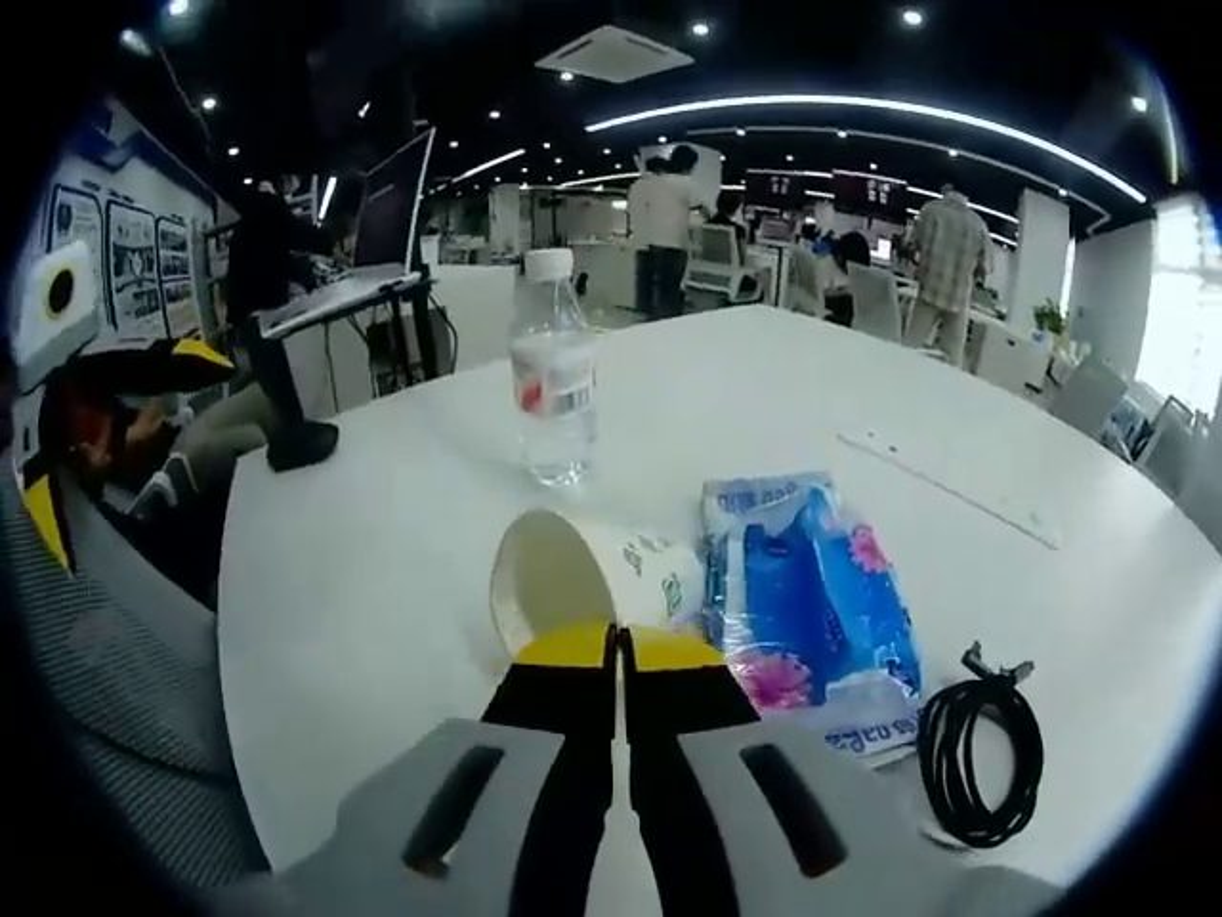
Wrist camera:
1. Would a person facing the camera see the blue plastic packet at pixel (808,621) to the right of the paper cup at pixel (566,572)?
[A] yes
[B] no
[B] no
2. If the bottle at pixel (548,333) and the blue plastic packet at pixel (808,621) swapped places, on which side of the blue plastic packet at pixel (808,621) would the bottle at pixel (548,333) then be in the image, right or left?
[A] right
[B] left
[A] right
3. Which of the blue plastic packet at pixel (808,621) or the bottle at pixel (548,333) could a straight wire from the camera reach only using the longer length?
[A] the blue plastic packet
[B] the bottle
[B] the bottle
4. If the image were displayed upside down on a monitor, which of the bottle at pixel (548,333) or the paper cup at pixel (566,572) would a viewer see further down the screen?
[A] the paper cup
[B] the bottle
[B] the bottle
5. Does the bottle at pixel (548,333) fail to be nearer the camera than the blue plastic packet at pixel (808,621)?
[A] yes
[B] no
[A] yes
